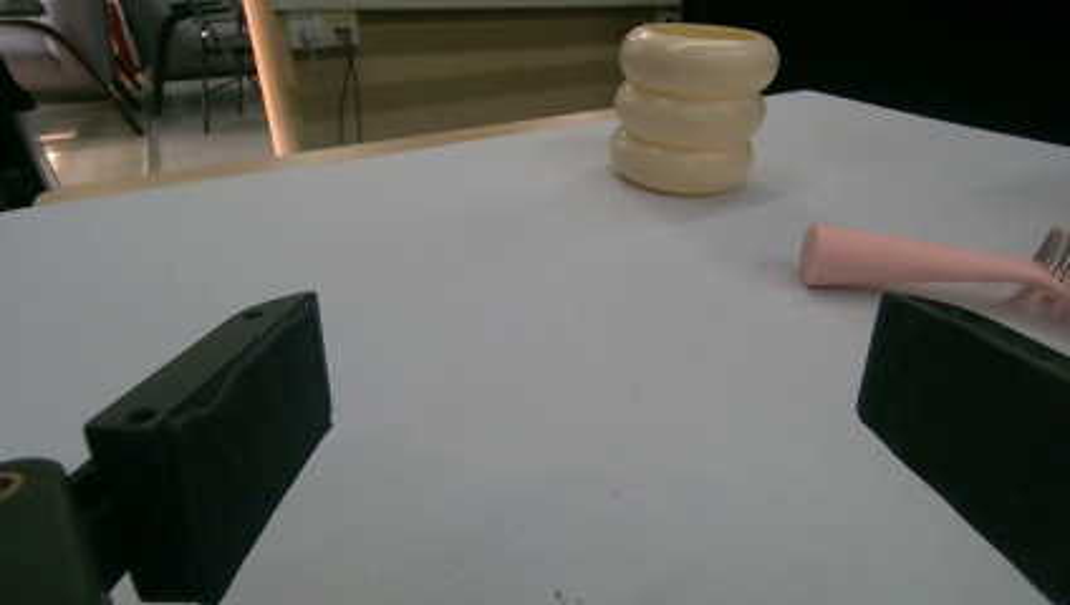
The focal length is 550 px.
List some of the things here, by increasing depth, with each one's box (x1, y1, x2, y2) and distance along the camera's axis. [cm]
pink toothbrush: [800, 224, 1070, 305], 26.9 cm
cream ribbed cup: [611, 23, 780, 194], 34.9 cm
white power outlet: [288, 10, 358, 50], 137.5 cm
chair: [0, 0, 144, 136], 256.7 cm
chair: [119, 0, 257, 131], 282.1 cm

